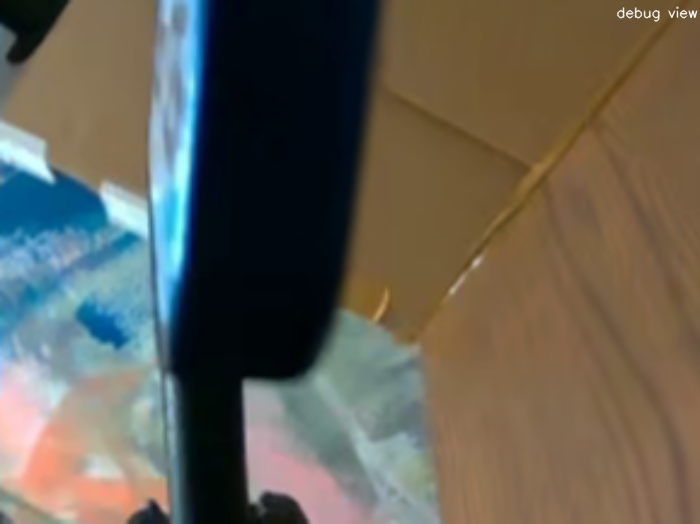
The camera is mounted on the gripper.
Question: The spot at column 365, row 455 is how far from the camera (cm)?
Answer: The spot at column 365, row 455 sits about 103.3cm away.

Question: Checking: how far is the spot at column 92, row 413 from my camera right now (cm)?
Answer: Close to 101.8cm.

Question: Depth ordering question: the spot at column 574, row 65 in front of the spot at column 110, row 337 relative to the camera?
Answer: yes

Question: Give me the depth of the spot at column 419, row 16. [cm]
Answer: Roughly 81.6cm.

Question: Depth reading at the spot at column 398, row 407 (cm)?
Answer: Estimated at 101.9cm.

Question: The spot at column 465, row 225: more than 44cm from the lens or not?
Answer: yes

